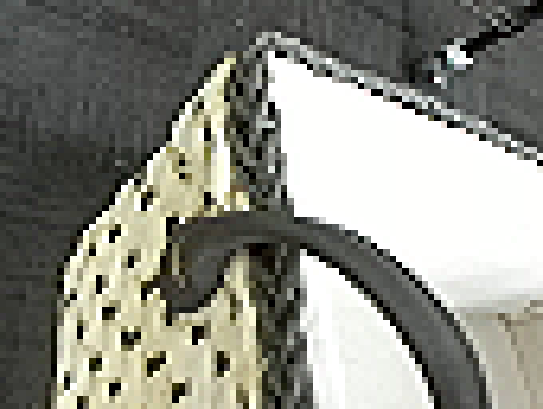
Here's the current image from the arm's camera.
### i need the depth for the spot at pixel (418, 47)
Roughly 1.061 m from the viewpoint.

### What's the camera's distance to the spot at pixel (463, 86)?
1.105 m from the camera.

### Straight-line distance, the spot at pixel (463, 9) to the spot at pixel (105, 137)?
Approximately 0.824 m.

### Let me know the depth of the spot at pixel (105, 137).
Close to 0.697 m.

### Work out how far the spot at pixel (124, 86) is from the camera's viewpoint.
Approximately 0.725 m.

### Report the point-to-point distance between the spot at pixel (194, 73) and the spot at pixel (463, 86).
0.577 m or so.

